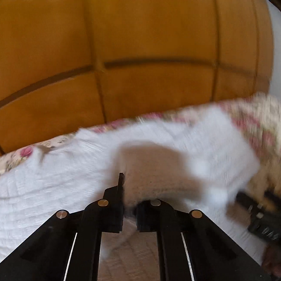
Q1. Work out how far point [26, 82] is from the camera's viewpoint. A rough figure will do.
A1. Somewhere near 19 cm.

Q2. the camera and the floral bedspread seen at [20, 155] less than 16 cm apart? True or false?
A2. false

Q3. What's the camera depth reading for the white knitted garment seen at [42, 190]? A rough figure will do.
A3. The camera is 15 cm from the white knitted garment seen at [42, 190].

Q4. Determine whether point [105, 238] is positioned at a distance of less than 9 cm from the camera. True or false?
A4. false

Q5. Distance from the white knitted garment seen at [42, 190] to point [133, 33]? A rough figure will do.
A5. ~35 cm

